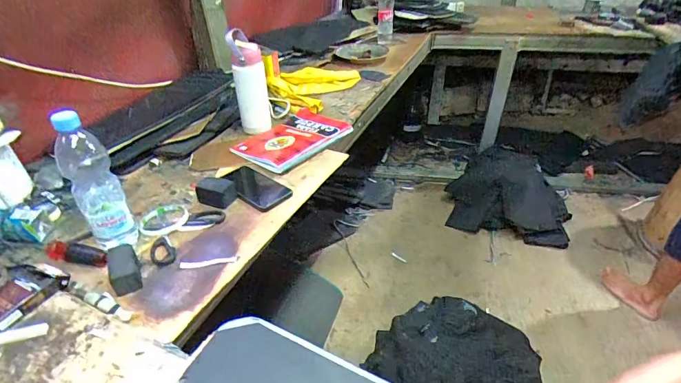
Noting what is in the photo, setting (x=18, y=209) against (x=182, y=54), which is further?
(x=182, y=54)

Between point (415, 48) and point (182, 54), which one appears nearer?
point (182, 54)

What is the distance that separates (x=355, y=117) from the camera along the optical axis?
3.530 ft

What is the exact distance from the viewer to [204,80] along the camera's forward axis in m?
1.071

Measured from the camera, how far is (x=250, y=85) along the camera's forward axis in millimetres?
916

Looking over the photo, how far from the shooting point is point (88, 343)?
49.2 cm

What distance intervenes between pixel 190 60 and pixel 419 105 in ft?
4.455

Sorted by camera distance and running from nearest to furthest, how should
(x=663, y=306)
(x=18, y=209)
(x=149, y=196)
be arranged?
(x=18, y=209) < (x=149, y=196) < (x=663, y=306)

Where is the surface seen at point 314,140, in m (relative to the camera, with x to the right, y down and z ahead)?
(-0.058, -0.114, 0.870)

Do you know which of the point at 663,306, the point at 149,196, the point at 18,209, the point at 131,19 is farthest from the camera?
the point at 663,306

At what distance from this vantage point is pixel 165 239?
65.8 cm

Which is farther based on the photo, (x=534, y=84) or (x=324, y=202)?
(x=534, y=84)

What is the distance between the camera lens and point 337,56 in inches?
54.49

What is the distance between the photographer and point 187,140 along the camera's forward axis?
90.0cm

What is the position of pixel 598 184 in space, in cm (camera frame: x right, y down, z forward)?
(133.4, -3.4, 199.0)

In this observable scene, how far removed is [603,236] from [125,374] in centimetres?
188.9

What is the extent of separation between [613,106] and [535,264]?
4.446 feet

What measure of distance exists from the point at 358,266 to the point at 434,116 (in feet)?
3.848

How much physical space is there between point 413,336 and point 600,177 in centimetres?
159.3

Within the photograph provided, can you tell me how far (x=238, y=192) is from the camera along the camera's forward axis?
74.2 centimetres

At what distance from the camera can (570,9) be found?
1.815 m

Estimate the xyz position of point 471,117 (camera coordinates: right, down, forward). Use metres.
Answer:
(0.829, -0.468, 2.431)

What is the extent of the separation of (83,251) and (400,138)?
1922 mm
